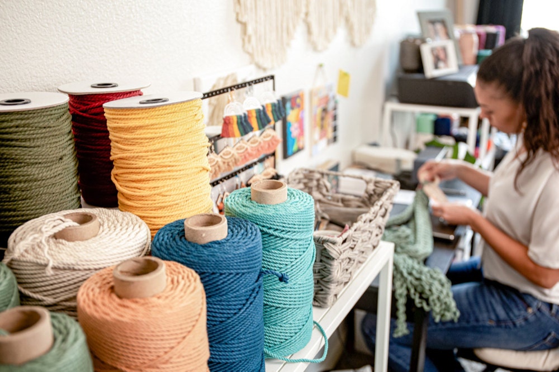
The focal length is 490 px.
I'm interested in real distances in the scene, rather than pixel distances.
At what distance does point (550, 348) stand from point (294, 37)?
3.83 feet

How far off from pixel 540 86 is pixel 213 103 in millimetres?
869

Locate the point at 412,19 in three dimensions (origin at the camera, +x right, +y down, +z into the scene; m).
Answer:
(0.73, -0.91, 2.65)

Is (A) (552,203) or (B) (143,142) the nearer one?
(B) (143,142)

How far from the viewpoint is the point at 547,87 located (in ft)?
4.24

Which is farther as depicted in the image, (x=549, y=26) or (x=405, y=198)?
(x=549, y=26)

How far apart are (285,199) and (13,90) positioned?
452 mm

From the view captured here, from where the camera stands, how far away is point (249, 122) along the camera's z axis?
3.69ft

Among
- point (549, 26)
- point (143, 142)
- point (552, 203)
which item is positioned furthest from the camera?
point (549, 26)

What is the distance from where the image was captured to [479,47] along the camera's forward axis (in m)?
2.97

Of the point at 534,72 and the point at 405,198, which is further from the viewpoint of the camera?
the point at 405,198

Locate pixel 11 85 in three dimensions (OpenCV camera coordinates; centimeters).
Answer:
(-41, -15, 75)

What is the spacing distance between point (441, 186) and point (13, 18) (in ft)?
5.41

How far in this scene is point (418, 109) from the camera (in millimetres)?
2344

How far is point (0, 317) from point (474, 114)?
7.13 feet

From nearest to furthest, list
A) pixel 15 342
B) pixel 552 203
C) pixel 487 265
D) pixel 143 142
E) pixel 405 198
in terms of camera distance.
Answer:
pixel 15 342
pixel 143 142
pixel 552 203
pixel 487 265
pixel 405 198

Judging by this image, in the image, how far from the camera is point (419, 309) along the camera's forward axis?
1.36 meters

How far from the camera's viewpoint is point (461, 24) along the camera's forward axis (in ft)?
11.9

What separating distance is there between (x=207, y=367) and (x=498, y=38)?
296 centimetres

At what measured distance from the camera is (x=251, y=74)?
1.28 meters

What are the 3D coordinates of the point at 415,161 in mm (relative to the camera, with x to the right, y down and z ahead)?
(555, -100, 1997)

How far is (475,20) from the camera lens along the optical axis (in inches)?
146

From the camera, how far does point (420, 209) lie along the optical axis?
1.65 m
